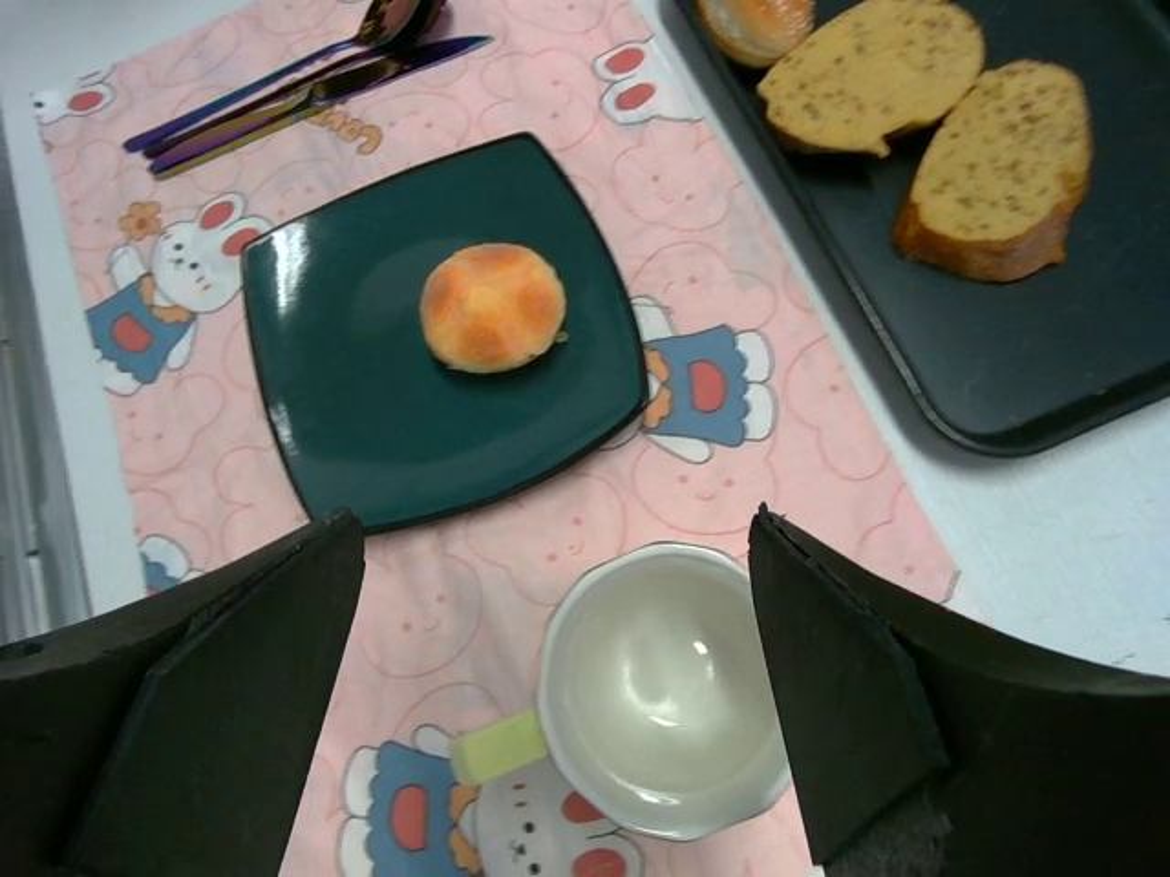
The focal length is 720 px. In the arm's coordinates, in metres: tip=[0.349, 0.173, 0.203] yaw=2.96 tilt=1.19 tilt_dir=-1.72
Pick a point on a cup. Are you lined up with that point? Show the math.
Cup: at (655, 720)
Spot straight below the gripper: (587, 575)
Gap right in the picture ~ 0.020 m
Gap up in the picture ~ -0.048 m
Picture right, in the arm's axes = (cos(yaw), sin(yaw)) = (cos(2.96), sin(2.96)) = (-0.984, 0.181)
Picture up, in the arm's axes = (-sin(yaw), cos(yaw)) = (-0.181, -0.984)
Move = gap right * picture right + gap up * picture up = 0.020 * (-0.984, 0.181) + (-0.048) * (-0.181, -0.984) = (-0.011, 0.051) m
Target = tip + move = (0.349, 0.173) + (-0.011, 0.051) = (0.338, 0.224) m
Distance to move = sqrt((-0.011)**2 + 0.051**2) = 0.052 m
Lined up (within 0.02 m)? 0.052 >= 0.02, so no
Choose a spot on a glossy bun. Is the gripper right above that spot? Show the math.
Glossy bun: at (494, 300)
Spot straight below the gripper: (587, 575)
Gap right in the picture ~ -0.049 m
Gap up in the picture ~ 0.131 m
Picture right, in the arm's axes = (cos(yaw), sin(yaw)) = (cos(2.96), sin(2.96)) = (-0.984, 0.181)
Picture up, in the arm's axes = (-sin(yaw), cos(yaw)) = (-0.181, -0.984)
Move = gap right * picture right + gap up * picture up = -0.049 * (-0.984, 0.181) + 0.131 * (-0.181, -0.984) = (0.025, -0.138) m
Target = tip + move = (0.349, 0.173) + (0.025, -0.138) = (0.374, 0.035) m
Distance to move = sqrt(0.025**2 + (-0.138)**2) = 0.140 m
Lined up (within 0.02 m)? 0.140 >= 0.02, so no
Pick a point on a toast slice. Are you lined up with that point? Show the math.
Toast slice: at (1000, 181)
Spot straight below the gripper: (587, 575)
Gap right in the picture ~ 0.187 m
Gap up in the picture ~ 0.192 m
Picture right, in the arm's axes = (cos(yaw), sin(yaw)) = (cos(2.96), sin(2.96)) = (-0.984, 0.181)
Picture up, in the arm's axes = (-sin(yaw), cos(yaw)) = (-0.181, -0.984)
Move = gap right * picture right + gap up * picture up = 0.187 * (-0.984, 0.181) + 0.192 * (-0.181, -0.984) = (-0.219, -0.155) m
Target = tip + move = (0.349, 0.173) + (-0.219, -0.155) = (0.130, 0.018) m
Distance to move = sqrt((-0.219)**2 + (-0.155)**2) = 0.268 m
Lined up (within 0.02 m)? 0.268 >= 0.02, so no
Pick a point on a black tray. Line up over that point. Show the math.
Black tray: at (1017, 366)
Spot straight below the gripper: (587, 575)
Gap right in the picture ~ 0.193 m
Gap up in the picture ~ 0.109 m
Picture right, in the arm's axes = (cos(yaw), sin(yaw)) = (cos(2.96), sin(2.96)) = (-0.984, 0.181)
Picture up, in the arm's axes = (-sin(yaw), cos(yaw)) = (-0.181, -0.984)
Move = gap right * picture right + gap up * picture up = 0.193 * (-0.984, 0.181) + 0.109 * (-0.181, -0.984) = (-0.210, -0.072) m
Target = tip + move = (0.349, 0.173) + (-0.210, -0.072) = (0.139, 0.101) m
Distance to move = sqrt((-0.210)**2 + (-0.072)**2) = 0.222 m
Lined up before the move (within 0.02 m)? 0.222 >= 0.02, so no
